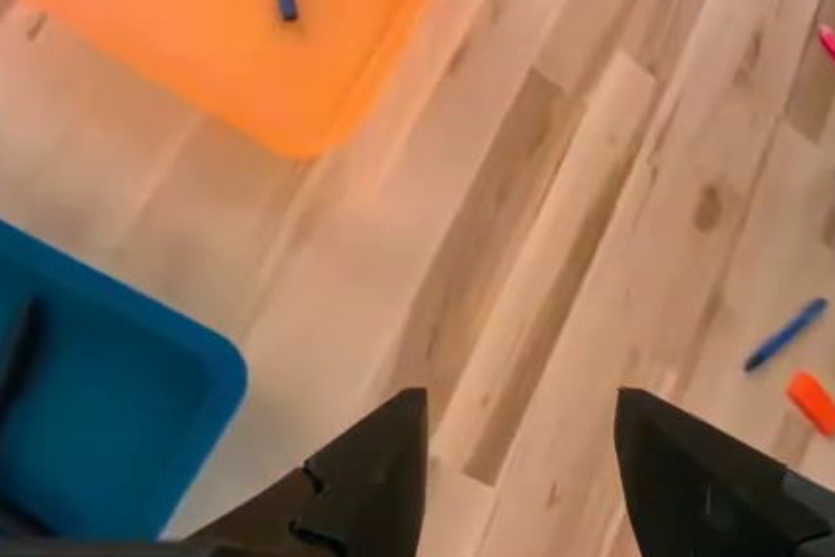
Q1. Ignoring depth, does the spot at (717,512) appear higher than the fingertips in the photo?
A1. No.

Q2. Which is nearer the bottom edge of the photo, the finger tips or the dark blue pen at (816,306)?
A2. The finger tips are nearer the bottom of the photo than the dark blue pen at (816,306).

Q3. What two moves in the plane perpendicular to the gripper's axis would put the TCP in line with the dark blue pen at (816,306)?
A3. The alignment correction needed for the dark blue pen at (816,306) in the gripper's own frame is 0.235 m right and 0.095 m down.

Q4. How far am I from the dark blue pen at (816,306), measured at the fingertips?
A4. The gap between the jaw tips and the dark blue pen at (816,306) is about 0.415 m.

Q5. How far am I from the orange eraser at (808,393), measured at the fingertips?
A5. The gap between the jaw tips and the orange eraser at (808,393) is about 0.403 m.

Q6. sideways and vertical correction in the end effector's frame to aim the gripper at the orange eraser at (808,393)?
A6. Aligning the claw with the orange eraser at (808,393) in the end effector's frame takes 0.225 m right and 0.149 m down.

